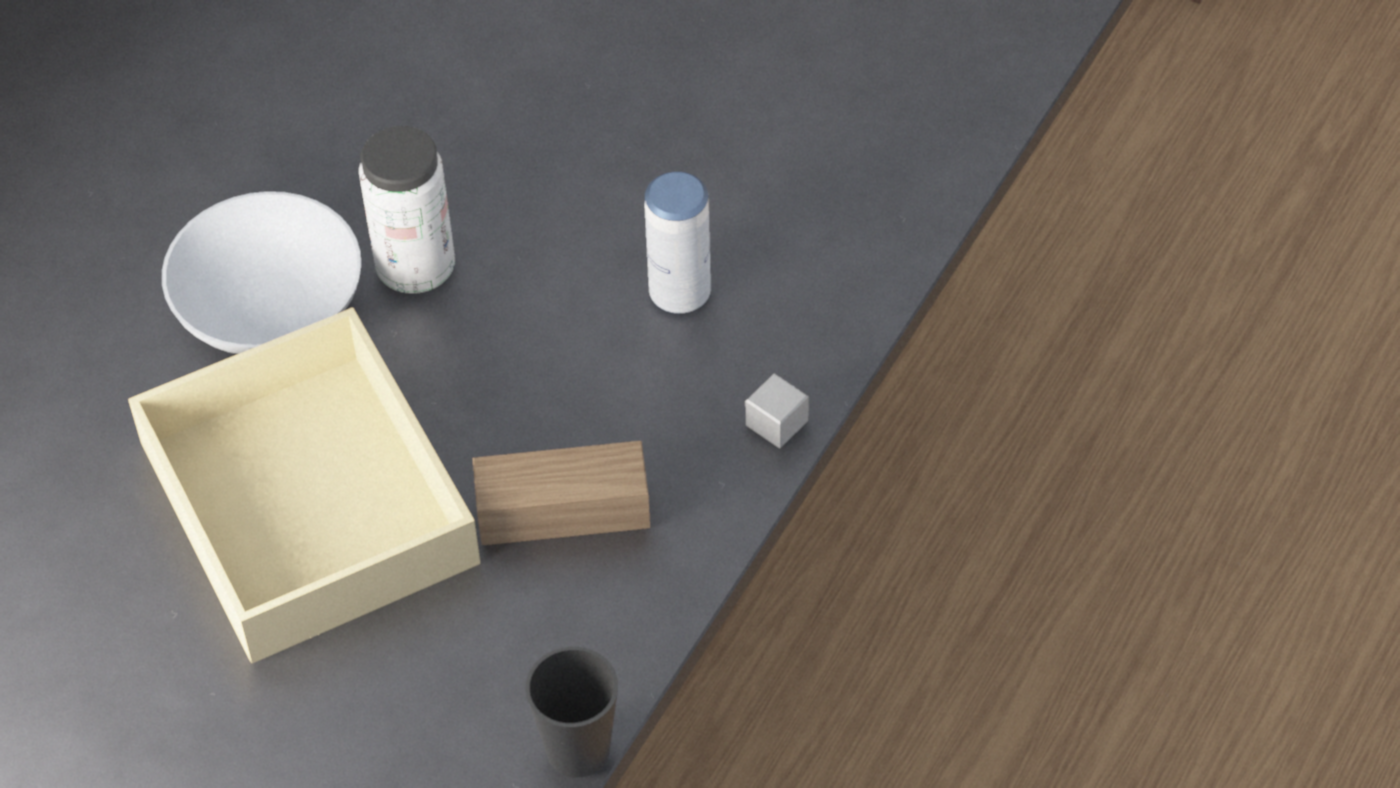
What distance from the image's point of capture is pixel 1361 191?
135.44 inches

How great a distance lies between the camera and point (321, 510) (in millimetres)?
2472

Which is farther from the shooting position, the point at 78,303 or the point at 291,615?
the point at 78,303

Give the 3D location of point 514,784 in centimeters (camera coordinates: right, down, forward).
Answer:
(-14.4, 30.3, 232.2)

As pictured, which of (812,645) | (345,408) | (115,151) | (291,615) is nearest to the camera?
(291,615)

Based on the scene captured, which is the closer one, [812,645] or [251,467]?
[251,467]

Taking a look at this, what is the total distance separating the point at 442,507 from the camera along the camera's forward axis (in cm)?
246.3

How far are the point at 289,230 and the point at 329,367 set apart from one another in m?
0.146

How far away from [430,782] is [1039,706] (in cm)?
91.3

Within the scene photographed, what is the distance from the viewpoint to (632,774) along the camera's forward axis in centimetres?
301.3

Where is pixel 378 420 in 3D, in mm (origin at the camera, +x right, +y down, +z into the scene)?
(-271, 22, 2524)

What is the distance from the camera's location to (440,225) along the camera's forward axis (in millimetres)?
2551

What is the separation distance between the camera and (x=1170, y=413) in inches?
128.41

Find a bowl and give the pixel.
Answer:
(260, 269)

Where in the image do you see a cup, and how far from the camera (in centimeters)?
(574, 708), 233.4 centimeters

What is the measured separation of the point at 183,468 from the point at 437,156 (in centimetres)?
33.6

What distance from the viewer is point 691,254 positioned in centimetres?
252.2

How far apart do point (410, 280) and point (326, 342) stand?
104 mm

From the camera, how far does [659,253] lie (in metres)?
2.525
